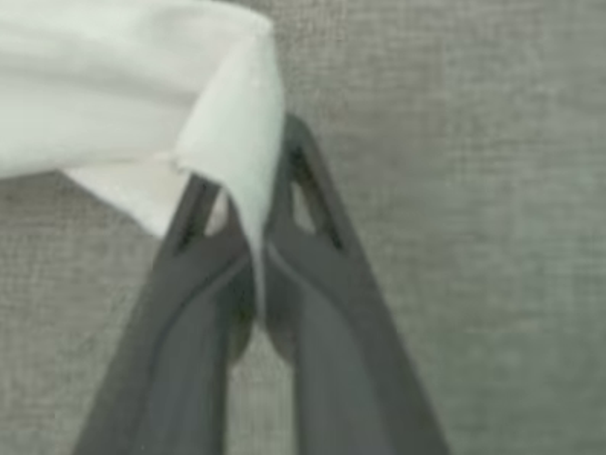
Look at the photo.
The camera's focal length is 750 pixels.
[INFO] pixel <472, 390> distance from viewpoint: 0.142 m
[INFO] measured depth of pixel <0, 329>: 0.166 m
[INFO] measured depth of pixel <553, 425>: 0.139 m
[INFO] pixel <472, 390> to pixel <351, 150> straight line: 0.049 m
[INFO] distance camera to pixel <359, 145>: 0.152 m
[INFO] pixel <351, 150> camera distance: 0.152 m
[INFO] measured depth of pixel <67, 183>: 0.166 m
[INFO] pixel <423, 313> observed depth: 0.145 m
